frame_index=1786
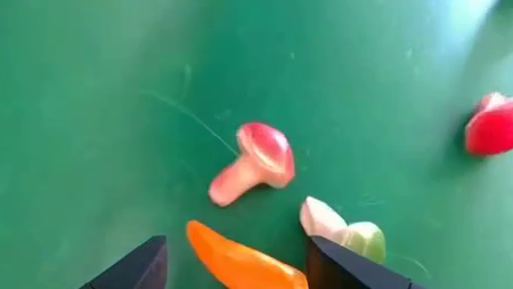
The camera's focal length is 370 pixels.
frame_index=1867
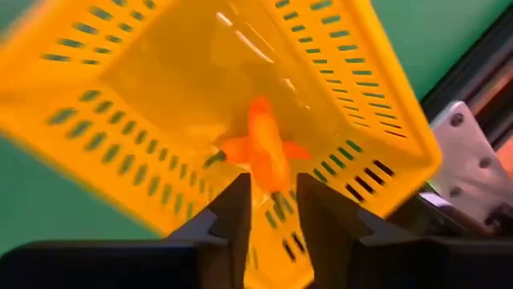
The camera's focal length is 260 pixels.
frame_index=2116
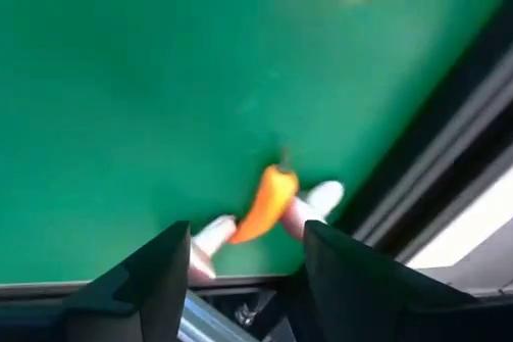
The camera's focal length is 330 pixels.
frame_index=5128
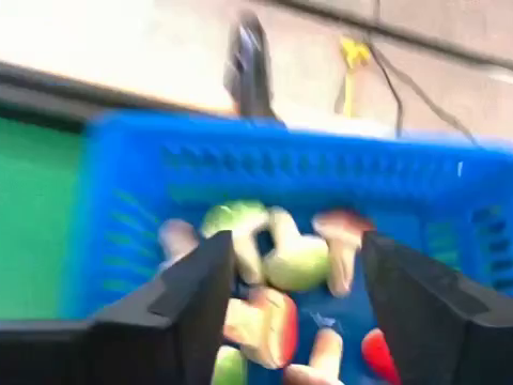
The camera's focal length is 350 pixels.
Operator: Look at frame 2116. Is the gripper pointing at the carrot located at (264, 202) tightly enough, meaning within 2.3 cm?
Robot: Yes
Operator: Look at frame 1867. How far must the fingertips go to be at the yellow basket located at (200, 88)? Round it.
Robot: 7 cm
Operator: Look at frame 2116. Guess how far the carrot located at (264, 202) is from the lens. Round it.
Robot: 15 cm
